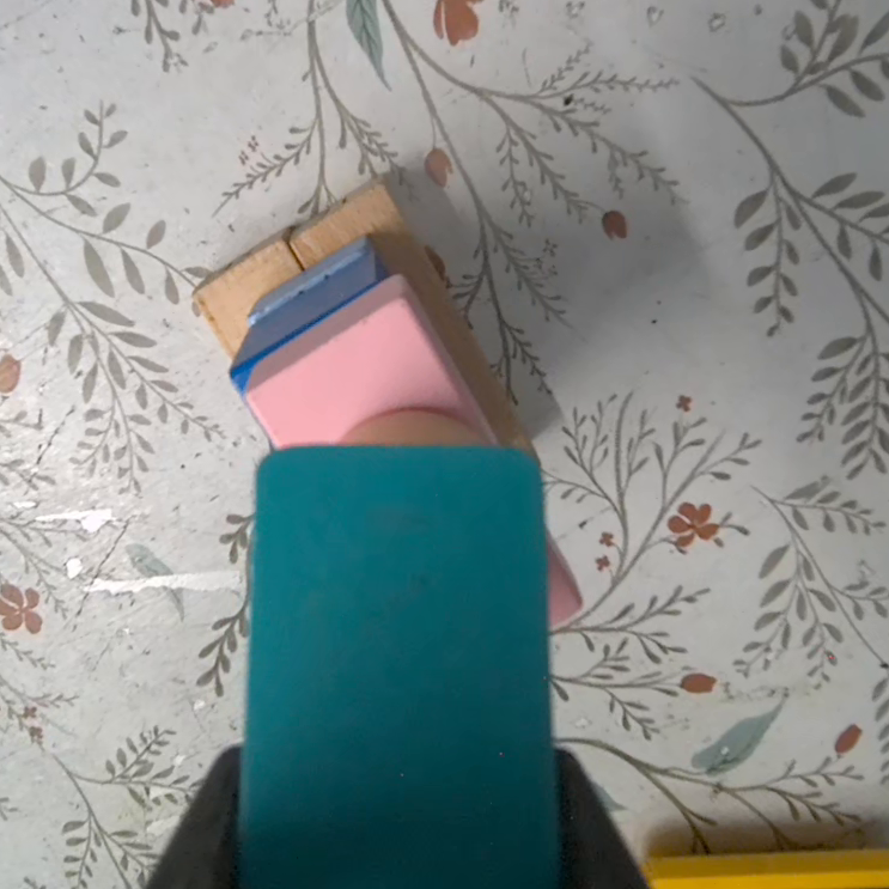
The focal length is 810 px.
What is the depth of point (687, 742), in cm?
23.4
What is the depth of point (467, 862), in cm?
7.5
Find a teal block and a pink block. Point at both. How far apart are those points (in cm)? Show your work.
Teal block: pixel (399, 738), depth ≈ 7.7 cm
Pink block: pixel (366, 365), depth ≈ 12.2 cm
Difference across the image ≈ 3.3 cm
Depth difference = 12.2 − 7.7 = 4.5 cm
Total distance = √(difference across the image² + depth difference²) = √(3.3² + 4.5²) = 5.6 cm
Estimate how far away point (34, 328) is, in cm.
19.5
